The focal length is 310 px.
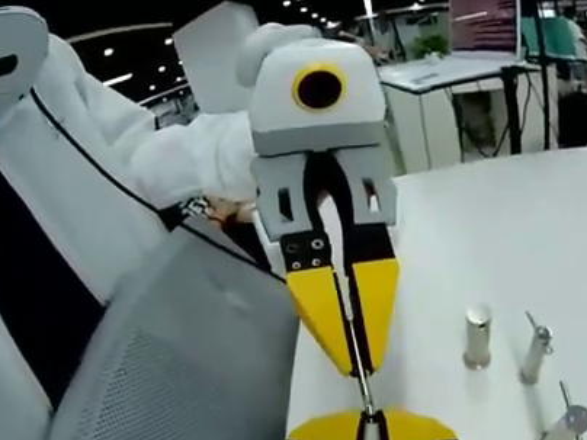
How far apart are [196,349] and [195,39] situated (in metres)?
4.900

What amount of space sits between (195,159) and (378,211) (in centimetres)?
27.4

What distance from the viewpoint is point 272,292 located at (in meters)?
0.355

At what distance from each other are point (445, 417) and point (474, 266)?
18.1 cm

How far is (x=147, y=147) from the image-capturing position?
1.160ft

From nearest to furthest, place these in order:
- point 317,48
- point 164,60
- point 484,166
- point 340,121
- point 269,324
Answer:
1. point 317,48
2. point 340,121
3. point 269,324
4. point 484,166
5. point 164,60

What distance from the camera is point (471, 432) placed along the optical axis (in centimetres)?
15.9

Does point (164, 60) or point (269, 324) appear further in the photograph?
point (164, 60)

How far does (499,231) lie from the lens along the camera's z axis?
32.9 centimetres

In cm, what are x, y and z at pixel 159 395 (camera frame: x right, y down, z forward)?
(-12.4, 14.1, 21.8)

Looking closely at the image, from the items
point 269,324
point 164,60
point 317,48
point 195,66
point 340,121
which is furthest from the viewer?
point 164,60

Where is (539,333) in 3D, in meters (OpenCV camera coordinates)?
(0.159, 0.069, 0.145)

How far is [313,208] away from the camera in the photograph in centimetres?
16.7

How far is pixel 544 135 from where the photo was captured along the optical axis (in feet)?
4.668

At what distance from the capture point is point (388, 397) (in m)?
0.217

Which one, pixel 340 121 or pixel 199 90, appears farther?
pixel 199 90

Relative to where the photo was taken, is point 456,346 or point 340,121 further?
point 456,346

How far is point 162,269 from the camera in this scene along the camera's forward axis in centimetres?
29.4

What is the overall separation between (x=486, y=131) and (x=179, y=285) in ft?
8.299

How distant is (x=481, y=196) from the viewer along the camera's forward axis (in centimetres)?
40.6

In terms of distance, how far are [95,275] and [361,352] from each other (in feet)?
0.837

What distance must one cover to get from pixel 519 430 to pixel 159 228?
0.400 m

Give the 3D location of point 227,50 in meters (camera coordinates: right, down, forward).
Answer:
(-1.079, -2.535, 4.053)
